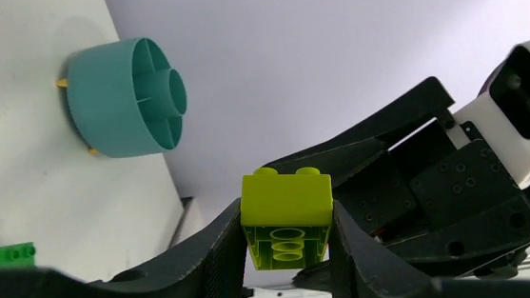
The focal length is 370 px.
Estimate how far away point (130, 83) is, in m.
0.411
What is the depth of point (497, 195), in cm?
19.8
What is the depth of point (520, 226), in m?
0.179
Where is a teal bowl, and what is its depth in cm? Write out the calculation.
Location: (128, 100)
Edge pixels: (69, 109), (184, 88)
Size in the image = √((184 - 69)² + (109 - 88)²) = 117 px
True size ≈ 14.3 cm
Distance from the camera = focal length × true size / size in the image = 370 × 14.3 / 117 = 45.2 cm
